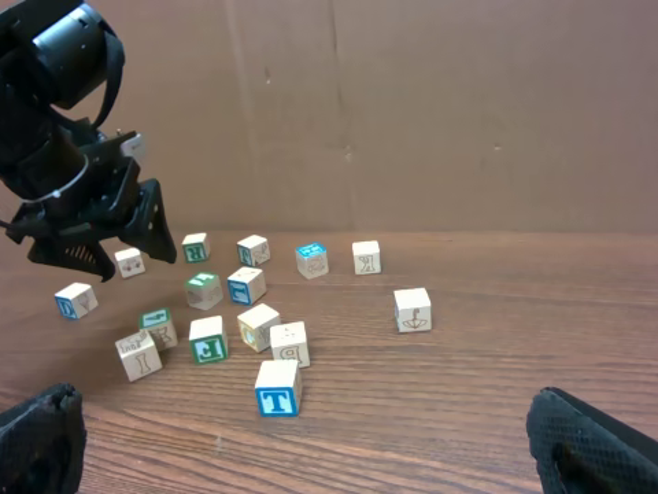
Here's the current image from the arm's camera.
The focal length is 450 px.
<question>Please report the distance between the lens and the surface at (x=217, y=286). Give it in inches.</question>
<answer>19.6</answer>
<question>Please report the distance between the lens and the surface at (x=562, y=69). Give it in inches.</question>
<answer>19.3</answer>
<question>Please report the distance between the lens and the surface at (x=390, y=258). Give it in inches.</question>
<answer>21.9</answer>
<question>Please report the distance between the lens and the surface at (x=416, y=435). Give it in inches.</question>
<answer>12.4</answer>
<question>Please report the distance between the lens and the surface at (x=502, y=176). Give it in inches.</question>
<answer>22.0</answer>
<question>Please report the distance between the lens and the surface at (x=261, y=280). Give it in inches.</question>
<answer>19.6</answer>
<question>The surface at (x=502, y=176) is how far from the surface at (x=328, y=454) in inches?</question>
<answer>15.9</answer>
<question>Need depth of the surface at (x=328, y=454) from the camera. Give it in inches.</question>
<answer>12.0</answer>
